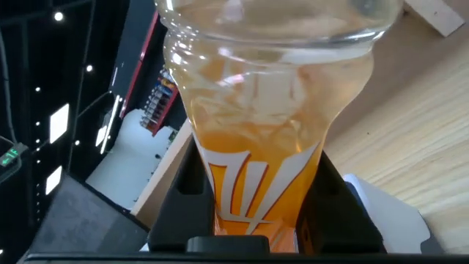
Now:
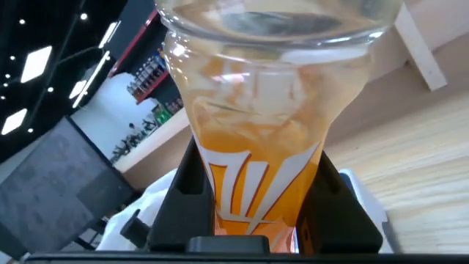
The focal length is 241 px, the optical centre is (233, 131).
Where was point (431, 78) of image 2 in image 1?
[439, 21]
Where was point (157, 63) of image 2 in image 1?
[161, 92]
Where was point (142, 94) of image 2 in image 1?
[155, 126]
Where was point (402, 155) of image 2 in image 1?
[428, 131]
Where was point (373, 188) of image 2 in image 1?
[399, 185]
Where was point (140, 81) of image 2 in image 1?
[150, 114]
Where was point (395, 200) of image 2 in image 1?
[433, 199]
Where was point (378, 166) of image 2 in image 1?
[399, 152]
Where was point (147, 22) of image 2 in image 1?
[142, 55]
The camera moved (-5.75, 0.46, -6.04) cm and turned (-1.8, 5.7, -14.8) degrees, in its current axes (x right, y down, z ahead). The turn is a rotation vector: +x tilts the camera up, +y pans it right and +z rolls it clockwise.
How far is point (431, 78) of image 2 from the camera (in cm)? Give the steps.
Same point in image 1: (439, 21)
Lens distortion: small
Without the rotation = (439, 21) rotated by (1.8, -5.7, 14.8) degrees = (423, 71)
Parallax in x = 423 - 431 = -8 px, too small to triangulate
Depth by eye ≈ 30.4 cm
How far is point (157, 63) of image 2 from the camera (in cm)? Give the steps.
Same point in image 1: (161, 92)
Lens distortion: small
Without the rotation = (161, 92) rotated by (1.8, -5.7, 14.8) degrees = (148, 62)
Parallax in x = 148 - 157 = -9 px, too small to triangulate
Depth by eye ≈ 207.3 cm
